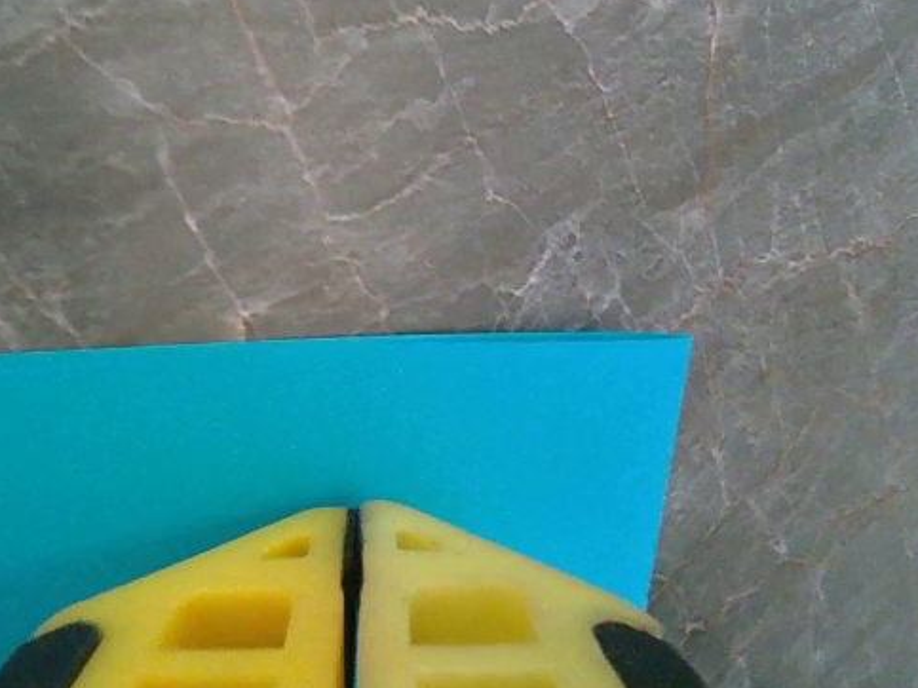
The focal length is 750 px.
Q: Is the blue paper @ x=95, y=466 on the left or right of the gripper as seen in the photo? Answer in JSON.
A: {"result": "left"}
